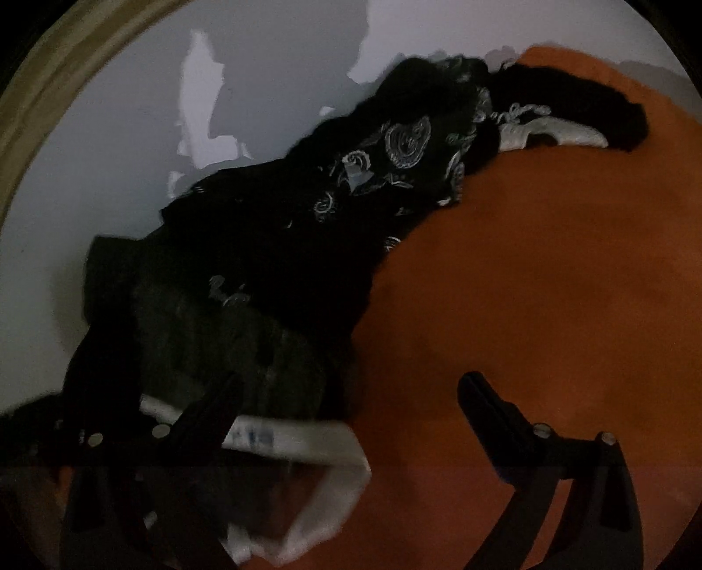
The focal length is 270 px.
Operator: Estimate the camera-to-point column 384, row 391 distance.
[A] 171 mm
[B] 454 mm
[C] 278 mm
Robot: A
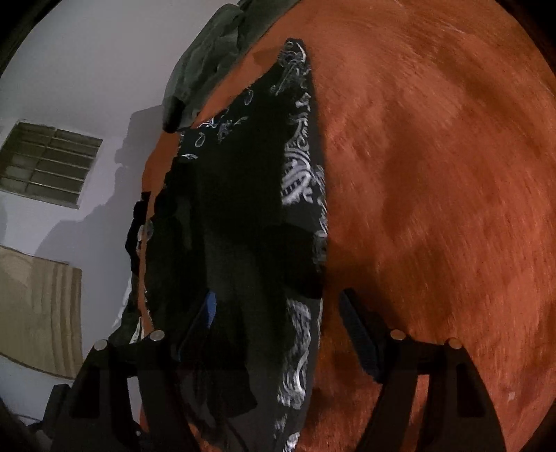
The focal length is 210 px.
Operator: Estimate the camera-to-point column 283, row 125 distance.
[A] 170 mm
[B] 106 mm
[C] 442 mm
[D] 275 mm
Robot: A
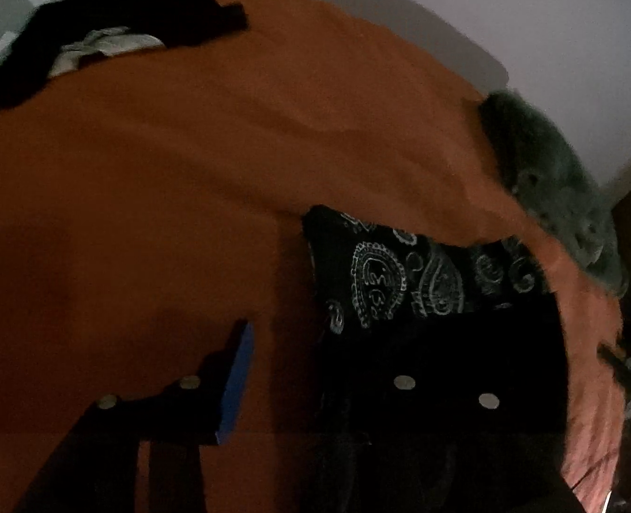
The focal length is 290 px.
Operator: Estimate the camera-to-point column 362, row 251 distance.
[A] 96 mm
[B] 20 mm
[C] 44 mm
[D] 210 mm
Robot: D
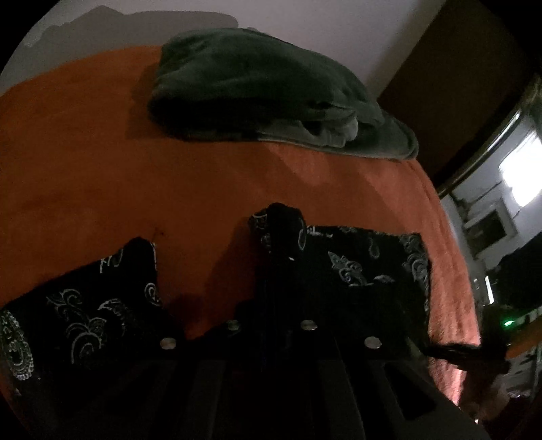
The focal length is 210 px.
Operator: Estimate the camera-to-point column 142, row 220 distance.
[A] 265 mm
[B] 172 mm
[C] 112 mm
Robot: B
